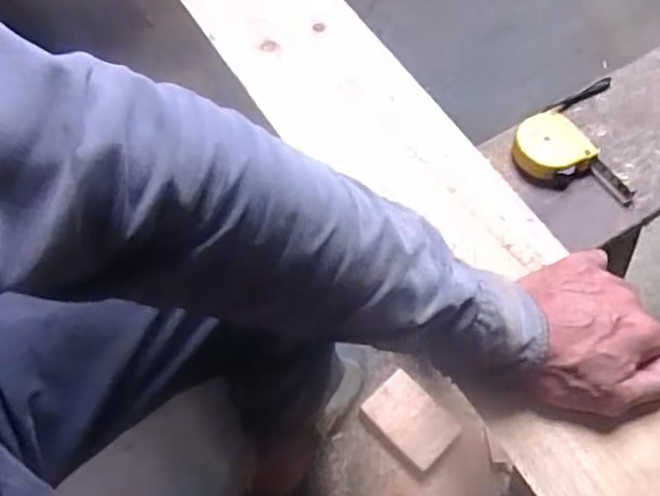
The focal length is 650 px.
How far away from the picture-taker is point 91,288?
0.298m

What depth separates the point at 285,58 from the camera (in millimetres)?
596

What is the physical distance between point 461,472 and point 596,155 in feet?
1.656

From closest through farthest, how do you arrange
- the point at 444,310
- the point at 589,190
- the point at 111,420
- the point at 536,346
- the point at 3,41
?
1. the point at 3,41
2. the point at 444,310
3. the point at 536,346
4. the point at 111,420
5. the point at 589,190

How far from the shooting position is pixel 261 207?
0.296 m

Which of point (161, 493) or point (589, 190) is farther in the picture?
point (161, 493)

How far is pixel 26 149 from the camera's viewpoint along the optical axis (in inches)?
9.22

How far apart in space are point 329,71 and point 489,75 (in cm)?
75.8

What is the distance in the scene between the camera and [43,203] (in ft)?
0.793

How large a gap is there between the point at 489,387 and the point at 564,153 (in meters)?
0.221

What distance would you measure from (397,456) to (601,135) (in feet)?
1.702

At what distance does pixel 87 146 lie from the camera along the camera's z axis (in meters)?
0.247

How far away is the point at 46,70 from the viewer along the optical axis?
0.809 feet

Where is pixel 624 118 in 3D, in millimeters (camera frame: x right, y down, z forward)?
(258, -113, 573)

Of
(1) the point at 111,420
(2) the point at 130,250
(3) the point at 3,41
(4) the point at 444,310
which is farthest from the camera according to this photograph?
(1) the point at 111,420

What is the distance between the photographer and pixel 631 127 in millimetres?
569

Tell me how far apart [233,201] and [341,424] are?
2.222 ft

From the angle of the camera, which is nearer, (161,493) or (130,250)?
(130,250)

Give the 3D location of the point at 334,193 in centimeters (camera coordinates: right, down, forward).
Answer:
(0.2, -2.7, 31.9)

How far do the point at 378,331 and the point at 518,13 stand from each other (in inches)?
46.34

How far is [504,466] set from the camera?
863 mm

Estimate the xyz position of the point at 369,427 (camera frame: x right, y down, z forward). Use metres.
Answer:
(0.054, 0.247, 0.898)
